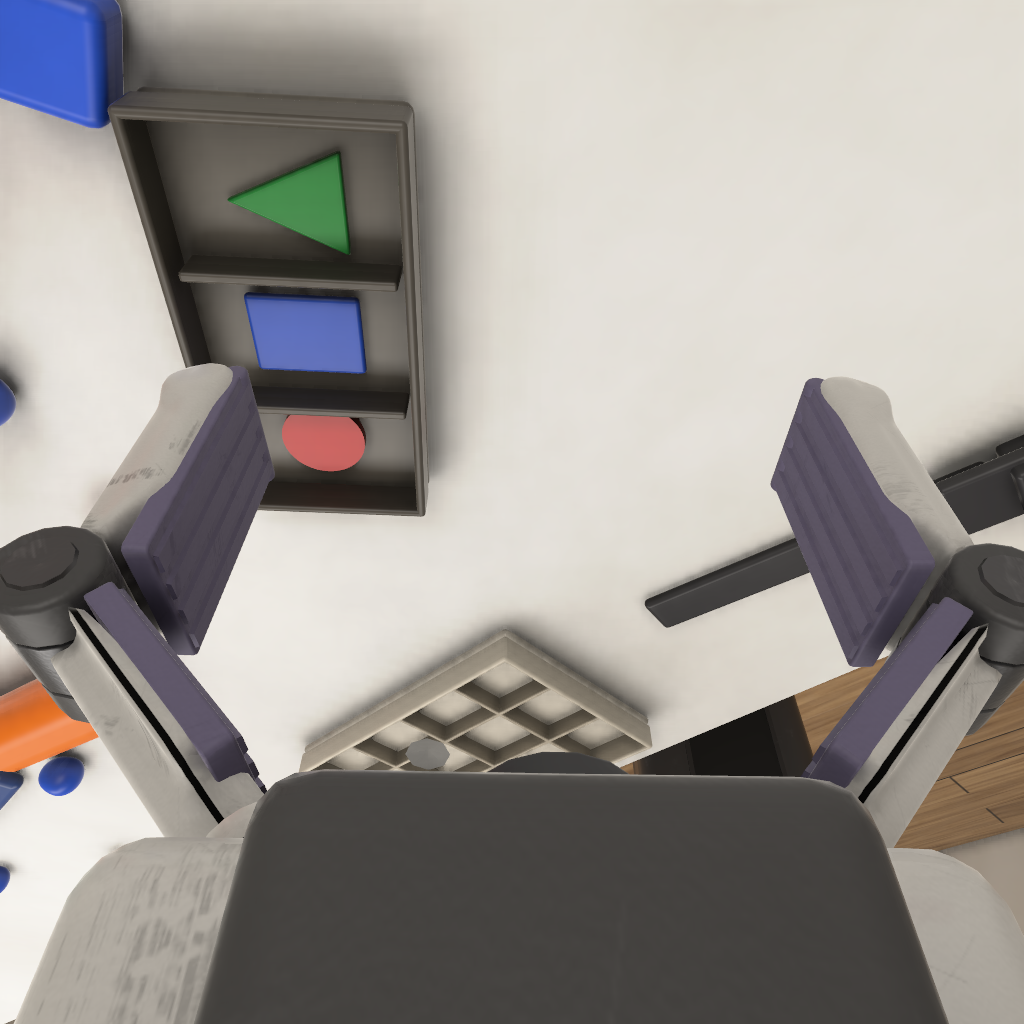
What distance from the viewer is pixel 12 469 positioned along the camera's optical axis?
0.27m

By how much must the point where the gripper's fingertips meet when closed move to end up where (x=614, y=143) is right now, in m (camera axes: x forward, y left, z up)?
(0.058, -0.025, 0.081)

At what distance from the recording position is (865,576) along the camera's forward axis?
0.347ft

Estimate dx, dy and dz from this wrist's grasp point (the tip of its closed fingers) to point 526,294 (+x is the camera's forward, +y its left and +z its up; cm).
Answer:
(8.7, -0.2, 5.0)

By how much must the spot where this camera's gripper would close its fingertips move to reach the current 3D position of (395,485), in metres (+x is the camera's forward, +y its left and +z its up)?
(0.134, 0.045, -0.006)

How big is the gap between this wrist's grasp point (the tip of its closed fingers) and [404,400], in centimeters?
11.0

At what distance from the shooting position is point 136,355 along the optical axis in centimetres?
23.9

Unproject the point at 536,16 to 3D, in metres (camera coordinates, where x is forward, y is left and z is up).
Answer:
(0.174, -0.006, 0.118)

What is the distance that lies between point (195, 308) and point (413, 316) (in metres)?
0.07

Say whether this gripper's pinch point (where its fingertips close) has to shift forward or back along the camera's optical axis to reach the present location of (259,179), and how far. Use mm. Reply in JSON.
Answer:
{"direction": "forward", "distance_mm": 59}

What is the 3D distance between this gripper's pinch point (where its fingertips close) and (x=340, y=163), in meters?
0.10

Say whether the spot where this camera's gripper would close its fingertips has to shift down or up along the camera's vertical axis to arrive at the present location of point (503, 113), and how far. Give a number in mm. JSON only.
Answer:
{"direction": "up", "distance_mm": 86}

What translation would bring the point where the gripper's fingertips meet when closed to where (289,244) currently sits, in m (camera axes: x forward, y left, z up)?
(0.071, 0.065, 0.059)

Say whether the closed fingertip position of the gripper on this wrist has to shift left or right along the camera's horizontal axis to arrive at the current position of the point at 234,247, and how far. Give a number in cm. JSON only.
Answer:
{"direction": "left", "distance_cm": 8.1}

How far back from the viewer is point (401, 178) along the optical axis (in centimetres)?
18.0

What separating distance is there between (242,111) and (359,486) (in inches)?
5.05

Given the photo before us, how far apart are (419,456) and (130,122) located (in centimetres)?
11.7

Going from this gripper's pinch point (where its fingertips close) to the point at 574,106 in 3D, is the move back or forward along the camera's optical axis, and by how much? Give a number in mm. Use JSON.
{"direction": "forward", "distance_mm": 52}

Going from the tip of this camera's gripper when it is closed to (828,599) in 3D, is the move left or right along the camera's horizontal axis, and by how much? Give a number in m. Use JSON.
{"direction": "right", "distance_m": 0.048}

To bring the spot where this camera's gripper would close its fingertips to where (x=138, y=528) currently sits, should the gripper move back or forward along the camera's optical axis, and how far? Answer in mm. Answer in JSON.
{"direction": "back", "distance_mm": 38}
